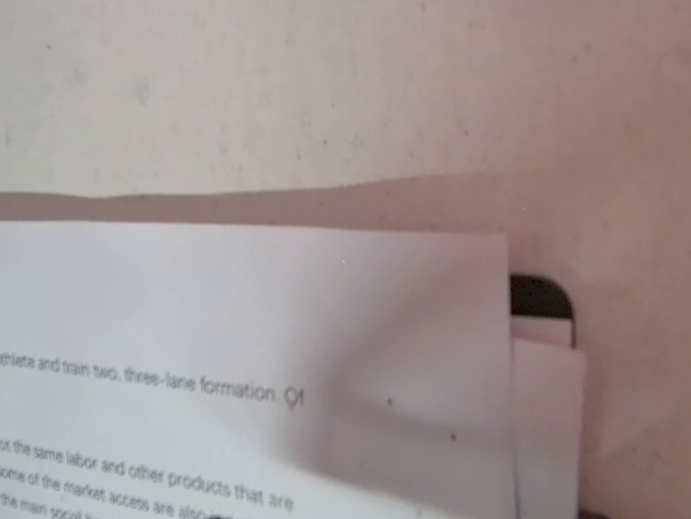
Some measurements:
Operator: closest to cam between pixel (487, 506) and pixel (108, 169)?
Robot: pixel (487, 506)
Operator: Which is more close to camera, pixel (559, 140) or pixel (178, 313)?
Robot: pixel (559, 140)
Operator: Depth estimate for pixel (186, 305), please. Give it in centimeters. Just the number.
Robot: 12.2
